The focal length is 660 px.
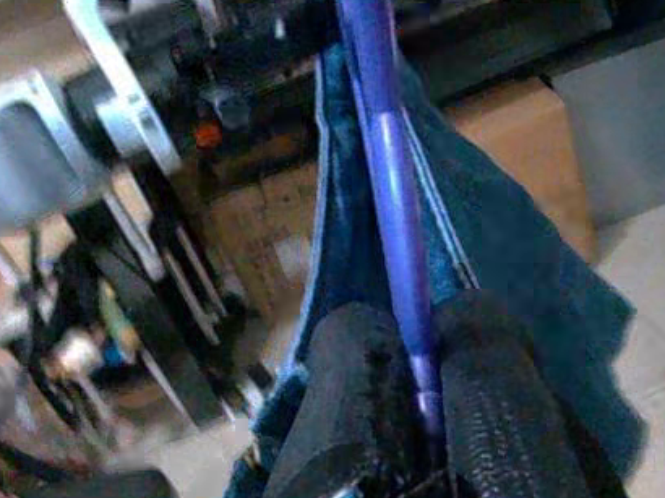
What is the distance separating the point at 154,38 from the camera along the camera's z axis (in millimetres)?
296

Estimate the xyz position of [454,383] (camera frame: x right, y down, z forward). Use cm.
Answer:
(1.4, 1.5, 7.2)

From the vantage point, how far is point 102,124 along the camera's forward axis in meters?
0.306

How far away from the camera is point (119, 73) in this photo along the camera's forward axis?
297 millimetres

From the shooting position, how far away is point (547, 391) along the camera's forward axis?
0.242ft

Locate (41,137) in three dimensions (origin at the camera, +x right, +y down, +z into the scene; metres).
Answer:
(-0.130, -0.050, 0.306)

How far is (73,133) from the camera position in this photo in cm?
30.6

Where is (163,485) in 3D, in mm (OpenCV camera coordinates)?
(-235, 330, 914)

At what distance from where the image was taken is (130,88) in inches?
11.81

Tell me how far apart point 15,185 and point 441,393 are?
28.4 cm

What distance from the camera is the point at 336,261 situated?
15.3cm

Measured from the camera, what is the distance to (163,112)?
302 millimetres

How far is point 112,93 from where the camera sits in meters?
0.298
